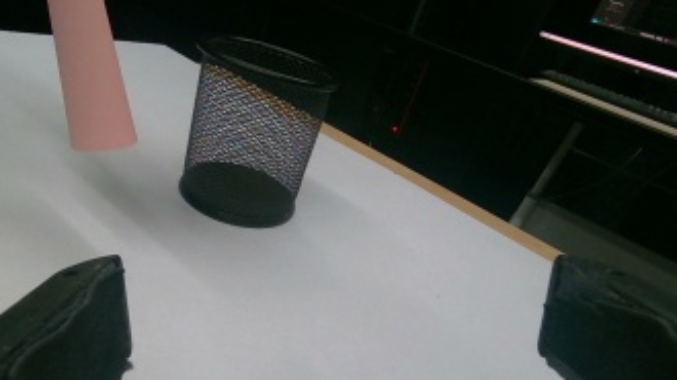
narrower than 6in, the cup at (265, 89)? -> yes
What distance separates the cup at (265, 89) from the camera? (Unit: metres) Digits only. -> 0.246
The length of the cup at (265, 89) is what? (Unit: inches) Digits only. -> 5.0
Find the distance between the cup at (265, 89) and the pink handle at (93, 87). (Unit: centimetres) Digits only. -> 8.9
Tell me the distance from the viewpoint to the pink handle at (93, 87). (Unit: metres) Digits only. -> 0.200
